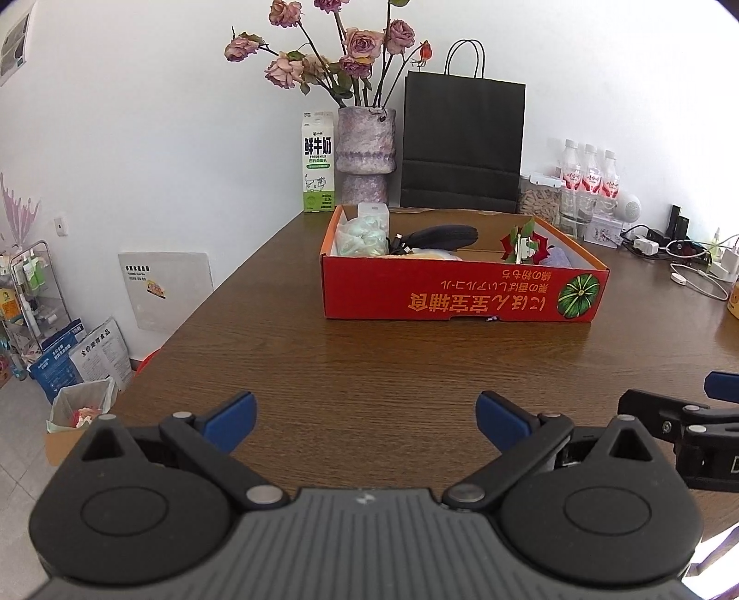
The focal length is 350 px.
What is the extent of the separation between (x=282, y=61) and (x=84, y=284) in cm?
128.8

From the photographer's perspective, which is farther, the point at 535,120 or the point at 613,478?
the point at 535,120

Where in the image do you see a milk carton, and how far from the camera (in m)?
[318, 161], 0.719 m

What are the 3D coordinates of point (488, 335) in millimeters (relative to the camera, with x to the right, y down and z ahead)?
(126, 28, 344)

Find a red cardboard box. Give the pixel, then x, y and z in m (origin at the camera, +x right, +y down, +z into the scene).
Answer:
(461, 296), at (0.097, -0.013, 0.346)

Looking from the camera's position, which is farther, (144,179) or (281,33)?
(144,179)

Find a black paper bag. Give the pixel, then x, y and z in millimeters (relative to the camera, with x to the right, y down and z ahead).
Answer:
(461, 147), at (199, -339, 653)

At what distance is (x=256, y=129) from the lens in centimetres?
78.4

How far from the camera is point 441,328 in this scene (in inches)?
13.94

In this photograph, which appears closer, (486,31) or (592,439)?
(592,439)

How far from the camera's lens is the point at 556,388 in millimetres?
270

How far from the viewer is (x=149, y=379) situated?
274 mm

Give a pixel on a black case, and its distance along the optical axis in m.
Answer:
(443, 236), 0.401 m

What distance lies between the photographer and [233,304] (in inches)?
15.63

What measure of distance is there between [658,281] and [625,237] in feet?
0.867

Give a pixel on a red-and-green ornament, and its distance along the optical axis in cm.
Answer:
[524, 242], 38.9 cm

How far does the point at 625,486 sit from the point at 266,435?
0.752 feet

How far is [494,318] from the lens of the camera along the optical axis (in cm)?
36.2

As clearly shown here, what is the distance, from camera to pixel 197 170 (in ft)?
2.795

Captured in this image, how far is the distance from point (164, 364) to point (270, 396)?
0.124m

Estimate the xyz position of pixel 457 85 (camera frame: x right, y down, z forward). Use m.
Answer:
(0.190, -0.469, 0.596)

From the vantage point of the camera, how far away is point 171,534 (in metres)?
0.041
